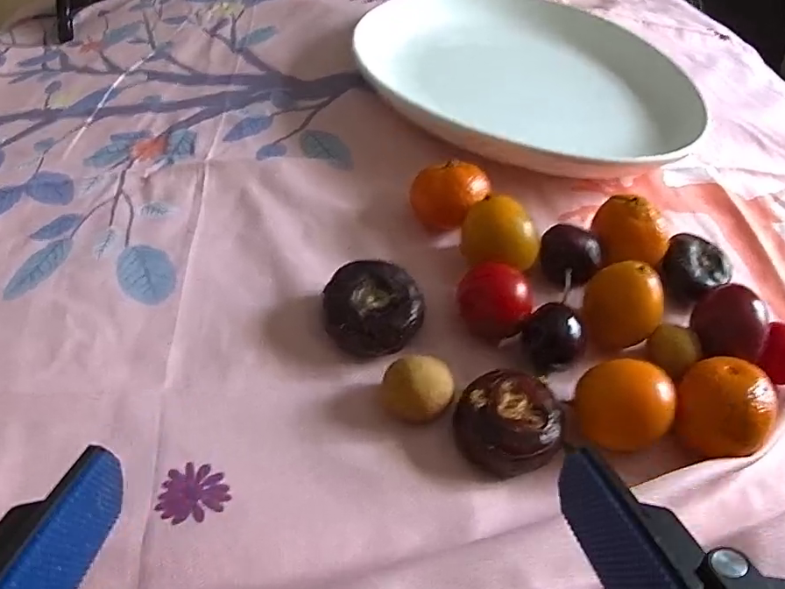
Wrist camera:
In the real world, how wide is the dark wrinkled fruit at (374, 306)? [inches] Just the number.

1.6

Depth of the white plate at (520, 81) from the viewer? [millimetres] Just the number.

350

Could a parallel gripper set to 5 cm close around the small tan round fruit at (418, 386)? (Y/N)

Y

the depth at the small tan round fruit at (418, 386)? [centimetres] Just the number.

18.6

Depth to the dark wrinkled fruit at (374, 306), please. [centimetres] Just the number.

20.8

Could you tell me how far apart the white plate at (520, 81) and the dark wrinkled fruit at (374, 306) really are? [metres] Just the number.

0.243

